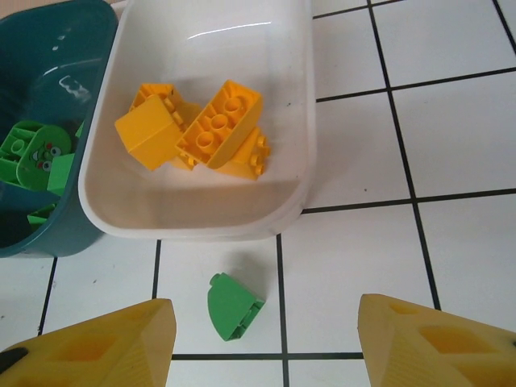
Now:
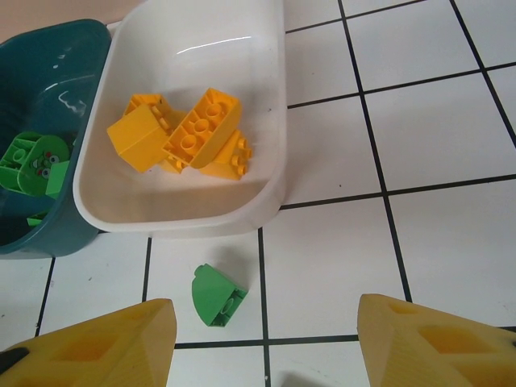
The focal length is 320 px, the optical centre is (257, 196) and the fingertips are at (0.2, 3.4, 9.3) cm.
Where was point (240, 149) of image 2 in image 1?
[259, 147]
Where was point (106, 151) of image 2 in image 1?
[113, 145]
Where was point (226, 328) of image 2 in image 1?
[242, 340]
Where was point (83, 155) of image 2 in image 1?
[89, 150]
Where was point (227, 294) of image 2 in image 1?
[246, 307]
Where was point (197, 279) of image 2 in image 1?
[214, 289]
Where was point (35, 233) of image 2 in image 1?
[38, 235]
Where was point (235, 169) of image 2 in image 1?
[252, 169]
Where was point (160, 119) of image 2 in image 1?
[174, 113]
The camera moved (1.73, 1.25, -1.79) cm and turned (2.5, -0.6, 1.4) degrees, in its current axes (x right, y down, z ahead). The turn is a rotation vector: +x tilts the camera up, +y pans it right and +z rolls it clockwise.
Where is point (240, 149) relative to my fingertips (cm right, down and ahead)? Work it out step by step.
In image 1: (259, 147)
Lens distortion: small
Corrected for the turn = (259, 147) rotated by (-2.5, 0.6, -1.4) degrees = (261, 161)
Shift in x = 261 - 240 = 21 px
Pixels from centre = 261 - 257 = 4 px
Depth = (focal length * move right - pixels from centre * move ahead) / shift = (320 * 1.73 - 4 * (-1.79)) / 21 = (553.6 - (-7.16)) / 21 = 560.76 / 21 = 26.7 cm
Right of the camera = (x - centre x) * depth / focal length = (240 - 257) * 26.7 / 320 = -1.4 cm
Down from the camera = (y - centre y) * depth / focal length = (149 - 196) * 26.7 / 320 = -3.9 cm
From the fingertips = (right, down, depth) - fingertips = (-1.4, -3.9, 26.7) - (0.2, 3.4, 9.3) = (-1.6, -7.3, 17.4) cm
Between the fingers? no
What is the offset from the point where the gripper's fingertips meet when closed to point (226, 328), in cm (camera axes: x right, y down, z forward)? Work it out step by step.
In image 1: (242, 340)
Lens distortion: small
Corrected for the turn = (242, 340) rotated by (-2.5, 0.6, -1.4) degrees = (249, 357)
Shift in y = 357 - 328 = 29 px
Pixels from centre = 357 - 196 = 161 px
Depth = (focal length * move down - pixels from centre * move ahead) / shift = (320 * 1.25 - 161 * (-1.79)) / 29 = (400 - (-288.19)) / 29 = 688.19 / 29 = 23.7 cm
Right of the camera = (x - centre x) * depth / focal length = (226 - 257) * 23.7 / 320 = -2.3 cm
Down from the camera = (y - centre y) * depth / focal length = (328 - 196) * 23.7 / 320 = 9.8 cm
From the fingertips = (right, down, depth) - fingertips = (-2.3, 9.8, 23.7) - (0.2, 3.4, 9.3) = (-2.5, 6.4, 14.4) cm
Between the fingers? no
